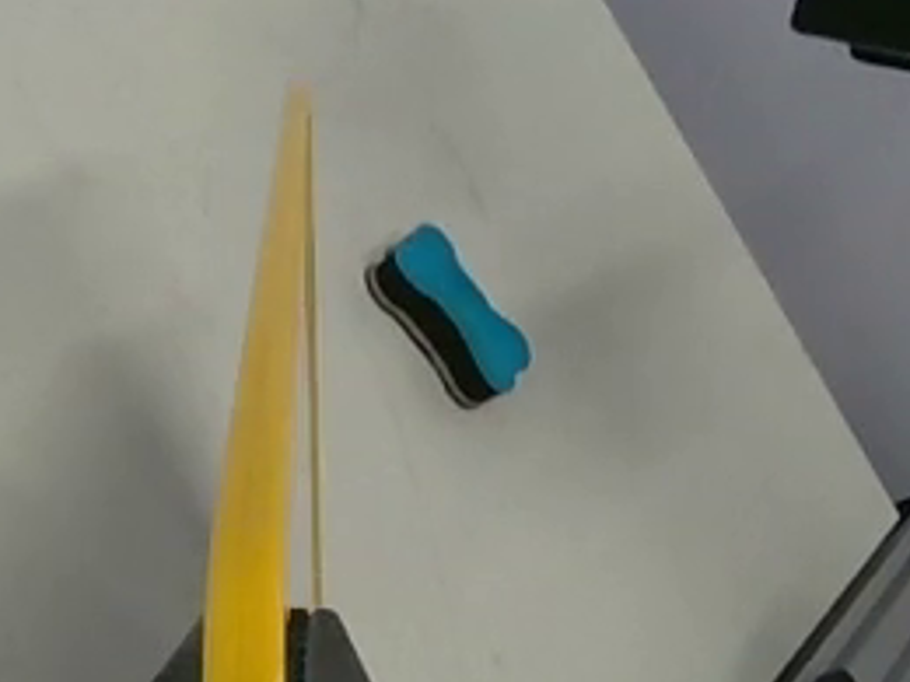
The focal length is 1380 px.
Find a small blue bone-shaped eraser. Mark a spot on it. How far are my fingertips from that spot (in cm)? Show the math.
Where the fingertips would meet: pixel (278, 639), depth ≈ 14.9 cm
Small blue bone-shaped eraser: pixel (421, 281), depth ≈ 53.3 cm
Forward = object depth − fingertip depth = 53.3 − 14.9 = 38.4 cm
Right of the fingertips ≈ 4.2 cm
Down from the fingertips ≈ -9.4 cm
Straight-line distance = √(forward² + right² + down²) = √(38.4² + 4.2² + (-9.4)²) = 39.8 cm
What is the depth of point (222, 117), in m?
0.522
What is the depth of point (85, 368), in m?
0.434
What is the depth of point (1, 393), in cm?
40.9
